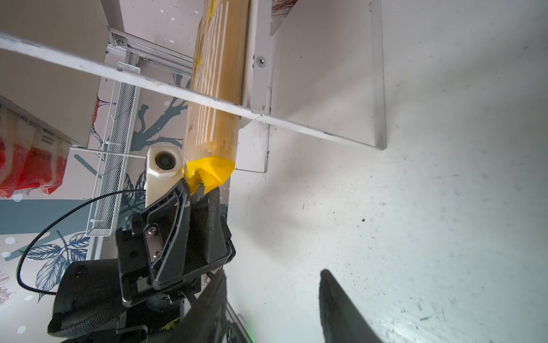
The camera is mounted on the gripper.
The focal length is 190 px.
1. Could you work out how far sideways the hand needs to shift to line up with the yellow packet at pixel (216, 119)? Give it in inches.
1.6 in left
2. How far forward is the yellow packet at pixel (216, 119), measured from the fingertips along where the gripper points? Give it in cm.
roughly 8.5 cm
